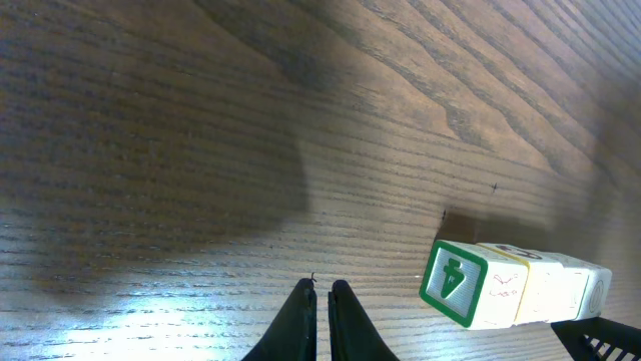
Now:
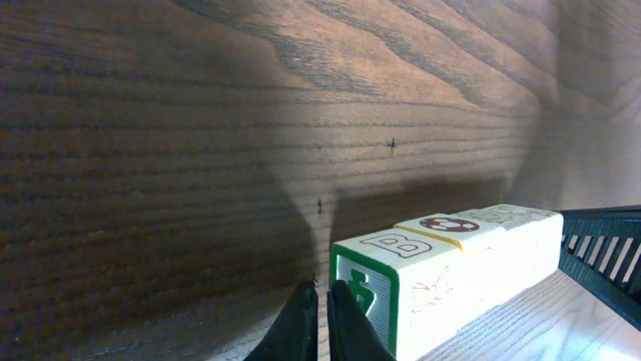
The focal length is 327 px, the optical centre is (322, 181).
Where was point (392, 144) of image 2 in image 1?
[494, 187]
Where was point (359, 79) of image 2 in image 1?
[485, 139]
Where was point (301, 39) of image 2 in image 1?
[460, 109]
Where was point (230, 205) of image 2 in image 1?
[401, 198]
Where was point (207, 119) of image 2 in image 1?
[405, 146]
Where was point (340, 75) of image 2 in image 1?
[475, 135]
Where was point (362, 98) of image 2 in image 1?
[484, 152]
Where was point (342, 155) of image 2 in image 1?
[463, 186]
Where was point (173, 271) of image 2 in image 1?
[367, 227]
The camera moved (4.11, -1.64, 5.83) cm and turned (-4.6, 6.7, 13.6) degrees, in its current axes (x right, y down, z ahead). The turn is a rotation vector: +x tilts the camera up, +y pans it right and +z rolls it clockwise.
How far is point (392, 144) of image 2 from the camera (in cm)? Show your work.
Same point in image 1: (494, 187)
Lens distortion: small
Corrected for the turn = (494, 187) rotated by (4.6, -6.7, -13.6) degrees = (443, 127)
Shift in x = 443 - 392 = 51 px
Pixels from centre = 443 - 322 = 121 px
Depth = (focal length * move right - pixels from centre * move ahead) / shift = (327 * 4.11 - 121 * 5.83) / 51 = (1343.97 - 705.43) / 51 = 638.54 / 51 = 12.5 cm
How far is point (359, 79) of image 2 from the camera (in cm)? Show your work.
Same point in image 1: (485, 139)
Lens distortion: small
Corrected for the turn = (485, 139) rotated by (4.6, -6.7, -13.6) degrees = (426, 83)
Shift in x = 426 - 359 = 67 px
Pixels from centre = 426 - 322 = 104 px
Depth = (focal length * move right - pixels from centre * move ahead) / shift = (327 * 4.11 - 104 * 5.83) / 67 = (1343.97 - 606.32) / 67 = 737.65 / 67 = 11.0 cm
